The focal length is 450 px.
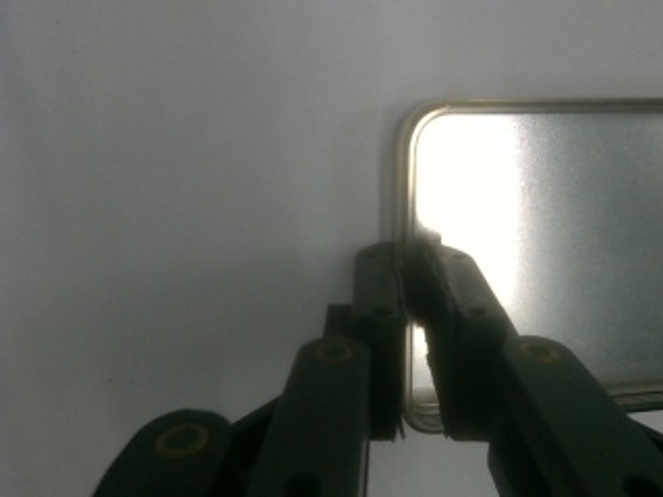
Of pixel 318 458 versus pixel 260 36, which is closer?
pixel 318 458

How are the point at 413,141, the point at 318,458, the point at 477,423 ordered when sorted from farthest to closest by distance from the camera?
the point at 413,141
the point at 477,423
the point at 318,458

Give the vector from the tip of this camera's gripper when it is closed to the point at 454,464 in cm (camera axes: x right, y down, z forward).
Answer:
(1.6, 5.2, 1.2)

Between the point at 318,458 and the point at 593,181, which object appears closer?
the point at 318,458

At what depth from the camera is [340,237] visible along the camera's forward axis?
10.3 cm

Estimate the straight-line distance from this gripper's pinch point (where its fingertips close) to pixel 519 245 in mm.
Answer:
29

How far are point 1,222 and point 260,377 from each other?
6.5cm

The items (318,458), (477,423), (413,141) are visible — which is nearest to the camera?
(318,458)

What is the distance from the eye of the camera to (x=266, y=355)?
0.111m

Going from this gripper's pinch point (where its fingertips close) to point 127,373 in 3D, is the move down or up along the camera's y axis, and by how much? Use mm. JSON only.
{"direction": "down", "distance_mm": 21}

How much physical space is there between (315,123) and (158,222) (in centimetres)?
4.0

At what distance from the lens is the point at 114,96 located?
0.092 meters

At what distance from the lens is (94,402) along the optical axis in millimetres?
112

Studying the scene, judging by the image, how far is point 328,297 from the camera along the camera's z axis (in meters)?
0.107

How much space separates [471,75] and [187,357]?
9.1 cm

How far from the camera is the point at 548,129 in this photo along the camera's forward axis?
0.320 feet

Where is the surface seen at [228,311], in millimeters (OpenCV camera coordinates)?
(-24, 15, 107)

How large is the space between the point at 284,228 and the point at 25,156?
53 millimetres

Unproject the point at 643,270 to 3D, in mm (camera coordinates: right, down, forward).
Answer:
(79, 6, 108)

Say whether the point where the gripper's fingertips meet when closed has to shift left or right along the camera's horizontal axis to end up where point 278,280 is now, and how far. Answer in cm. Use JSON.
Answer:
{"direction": "left", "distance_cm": 3.0}

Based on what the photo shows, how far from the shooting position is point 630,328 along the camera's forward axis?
4.39 inches

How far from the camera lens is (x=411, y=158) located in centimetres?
9.6

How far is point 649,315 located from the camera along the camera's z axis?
0.364 ft

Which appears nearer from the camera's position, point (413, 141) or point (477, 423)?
point (477, 423)

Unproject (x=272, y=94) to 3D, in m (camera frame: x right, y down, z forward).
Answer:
(-0.012, -0.031, 0.093)
